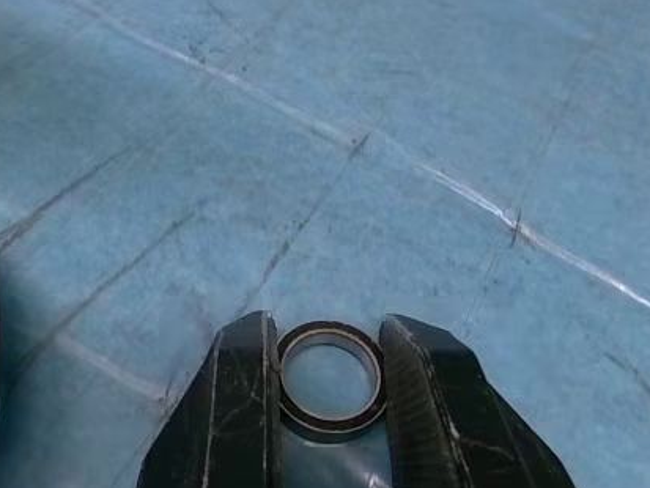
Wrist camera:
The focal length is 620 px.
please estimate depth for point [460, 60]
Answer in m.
Maybe 0.164 m.
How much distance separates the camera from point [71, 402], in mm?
Around 94 mm.
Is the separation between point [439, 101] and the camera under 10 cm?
no
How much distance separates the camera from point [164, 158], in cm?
It's roughly 13.1 cm from the lens.
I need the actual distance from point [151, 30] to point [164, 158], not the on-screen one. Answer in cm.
Roughly 4.6 cm in a straight line.
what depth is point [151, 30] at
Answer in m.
It's 0.157 m away.
